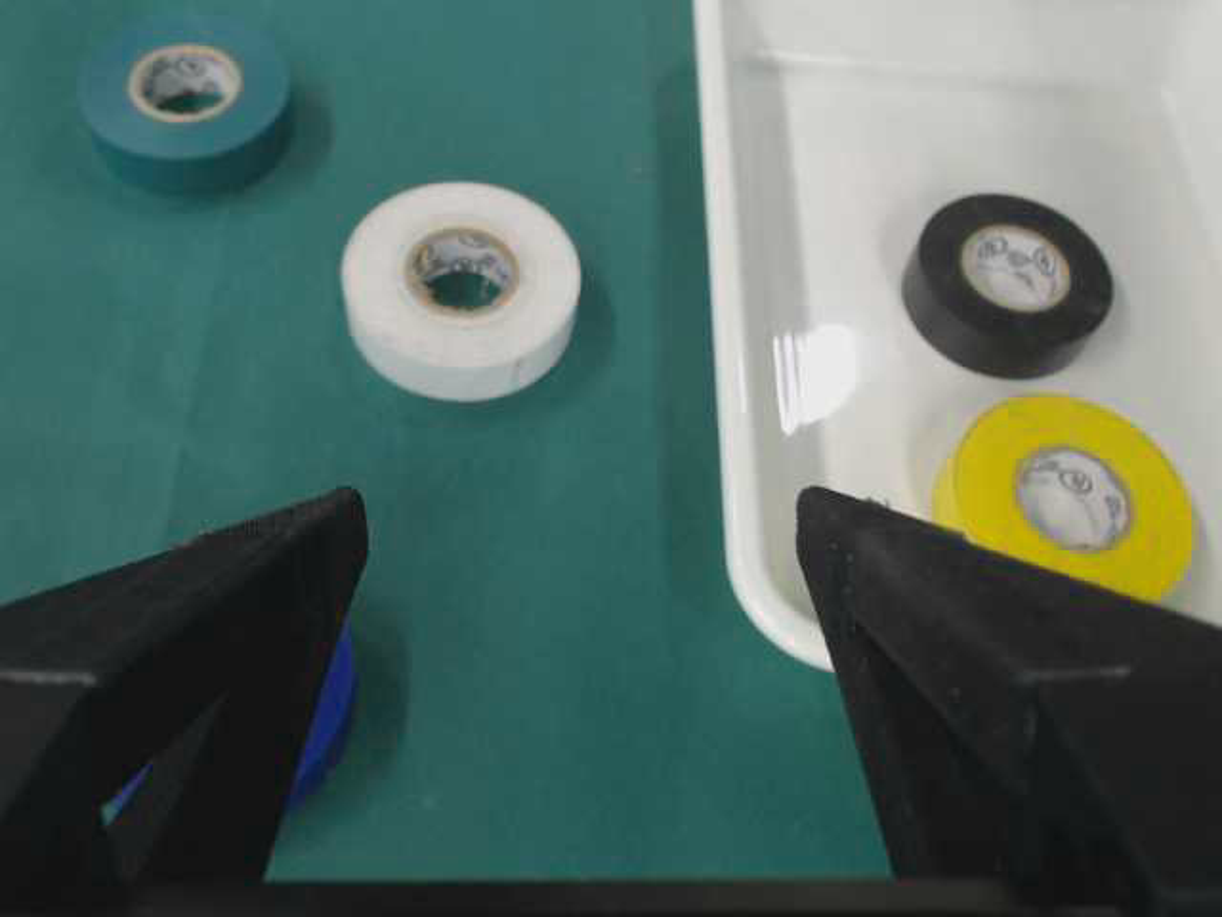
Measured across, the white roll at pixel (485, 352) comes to 0.074 m.
